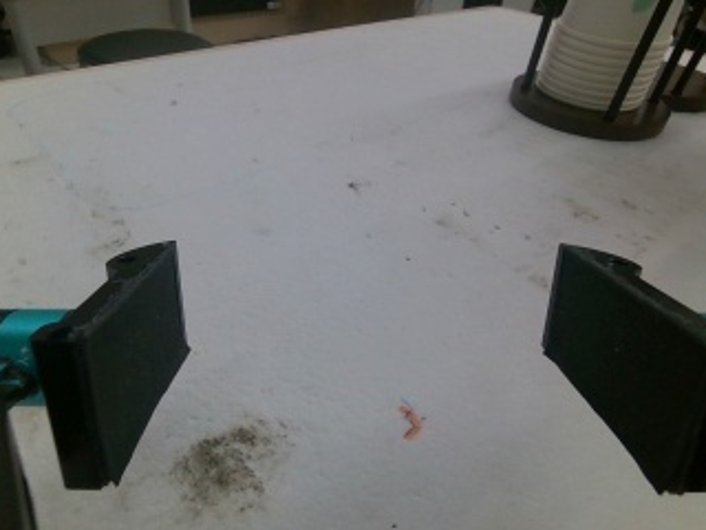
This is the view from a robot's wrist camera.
The z-distance from the camera to the spot at 20,263 is 18.1 centimeters.
The camera depth at the spot at 455,113 is 34.9 centimeters.
Of the spot at 217,509 and the spot at 594,149, the camera is farther from the spot at 594,149.
Between the spot at 3,230 and the spot at 157,38, the one that comes first in depth is the spot at 3,230.
